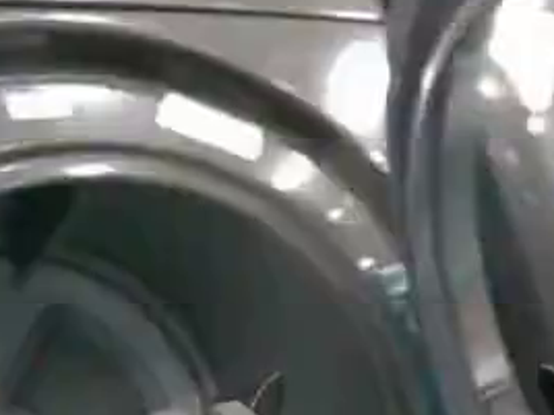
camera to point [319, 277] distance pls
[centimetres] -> I'd estimate 48.3 centimetres.
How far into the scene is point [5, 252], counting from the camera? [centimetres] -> It's about 41.3 centimetres away.
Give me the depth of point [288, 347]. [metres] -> It's 0.487 metres away.
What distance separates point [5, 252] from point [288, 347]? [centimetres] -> 19.1 centimetres or so.
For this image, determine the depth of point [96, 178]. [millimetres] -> It's about 433 millimetres away.
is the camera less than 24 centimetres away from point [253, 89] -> no
